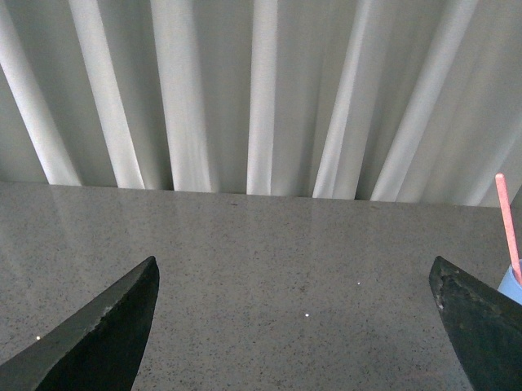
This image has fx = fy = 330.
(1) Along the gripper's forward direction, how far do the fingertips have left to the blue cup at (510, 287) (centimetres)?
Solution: 17.2 centimeters
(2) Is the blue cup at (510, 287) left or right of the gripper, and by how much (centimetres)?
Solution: right: 25.6 centimeters
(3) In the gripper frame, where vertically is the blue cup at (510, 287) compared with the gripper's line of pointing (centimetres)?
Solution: down: 18.2 centimeters
